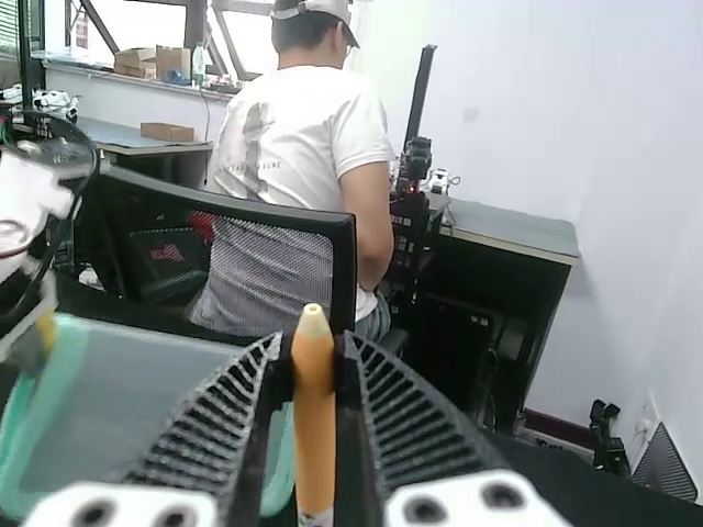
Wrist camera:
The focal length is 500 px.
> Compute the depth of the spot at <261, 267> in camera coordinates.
Approximately 740 millimeters
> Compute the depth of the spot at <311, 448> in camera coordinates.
Approximately 138 millimeters
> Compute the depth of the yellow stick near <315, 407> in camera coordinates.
Approximately 132 millimeters
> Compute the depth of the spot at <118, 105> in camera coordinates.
Approximately 2463 millimeters
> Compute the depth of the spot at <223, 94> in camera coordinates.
Approximately 2260 millimeters
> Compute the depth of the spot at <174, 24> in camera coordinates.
Approximately 2419 millimeters
